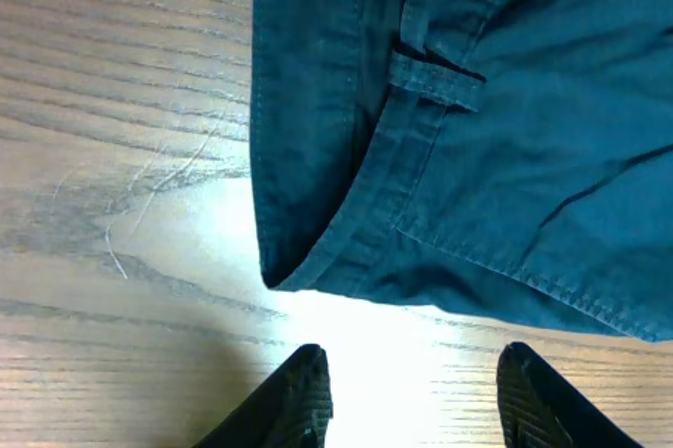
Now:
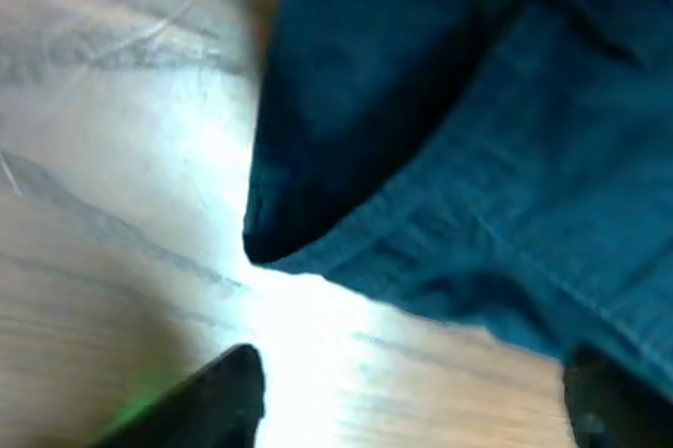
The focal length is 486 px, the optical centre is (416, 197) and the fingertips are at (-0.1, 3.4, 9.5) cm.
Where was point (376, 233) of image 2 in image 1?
[335, 252]
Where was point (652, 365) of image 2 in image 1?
[565, 306]
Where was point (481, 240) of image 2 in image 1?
[408, 244]
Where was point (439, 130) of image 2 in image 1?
[353, 183]
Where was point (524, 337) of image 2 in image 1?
[462, 305]
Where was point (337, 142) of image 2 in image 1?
[307, 203]
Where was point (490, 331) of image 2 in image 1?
[435, 305]
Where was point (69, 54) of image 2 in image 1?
[143, 189]
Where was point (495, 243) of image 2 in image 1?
[419, 245]
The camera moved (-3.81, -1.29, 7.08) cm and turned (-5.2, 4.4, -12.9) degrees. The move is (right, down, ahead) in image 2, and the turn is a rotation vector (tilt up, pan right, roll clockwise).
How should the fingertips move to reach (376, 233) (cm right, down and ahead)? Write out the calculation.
Same point in image 1: (335, 252)
Lens distortion: small
Without the rotation = (335, 252) rotated by (5.2, -4.4, 12.9) degrees = (291, 185)
Parallax in x = 291 − 376 = -85 px
Pixels from centre = 291 − 416 = -125 px
Depth = (focal length × move right − pixels from centre × move ahead) / parallax = (486 × (-3.81) − (-125) × 7.08) / (-85) = (-1851.66 − (-885)) / (-85) = -966.66 / (-85) = 11.4 cm
Right of the camera = (x − centre x) × depth / focal length = (376 − 416) × 11.4 / 486 = -0.9 cm
Down from the camera = (y − centre y) × depth / focal length = (233 − 197) × 11.4 / 486 = 0.8 cm
From the fingertips = (right, down, depth) − fingertips = (-0.9, 0.8, 11.4) − (-0.1, 3.4, 9.5) = (-0.8, -2.6, 1.9) cm
If I closed now, would that point be between the fingertips? no
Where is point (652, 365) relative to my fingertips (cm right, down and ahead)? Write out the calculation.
Same point in image 1: (565, 306)
Lens distortion: small
Without the rotation = (565, 306) rotated by (5.2, -4.4, 12.9) degrees = (501, 284)
Parallax in x = 501 − 652 = -151 px
Pixels from centre = 501 − 416 = 85 px
Depth = (focal length × move right − pixels from centre × move ahead) / parallax = (486 × (-3.81) − 85 × 7.08) / (-151) = (-1851.66 − 601.8) / (-151) = -2453.46 / (-151) = 16.2 cm
Right of the camera ≈ 8.0 cm
Down from the camera ≈ 5.7 cm
From the fingertips = (right, down, depth) − fingertips = (8.0, 5.7, 16.2) − (-0.1, 3.4, 9.5) = (8.1, 2.3, 6.7) cm
If I closed now, would that point be between the fingertips? no
